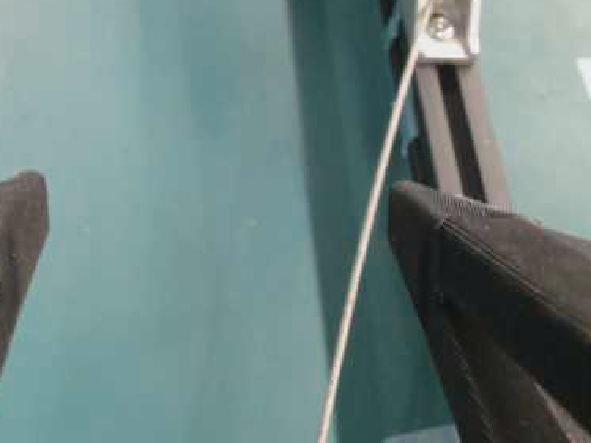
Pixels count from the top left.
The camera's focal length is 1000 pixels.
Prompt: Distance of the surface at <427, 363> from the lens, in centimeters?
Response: Somewhere near 28.7 cm.

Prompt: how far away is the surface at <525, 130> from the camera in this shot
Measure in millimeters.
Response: Roughly 338 mm from the viewpoint.

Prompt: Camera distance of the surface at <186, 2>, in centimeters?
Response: About 34.4 cm.

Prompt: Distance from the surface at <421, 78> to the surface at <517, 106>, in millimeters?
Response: Just about 62 mm.

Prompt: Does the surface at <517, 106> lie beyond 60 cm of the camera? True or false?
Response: false

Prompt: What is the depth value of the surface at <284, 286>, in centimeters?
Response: Somewhere near 29.3 cm.

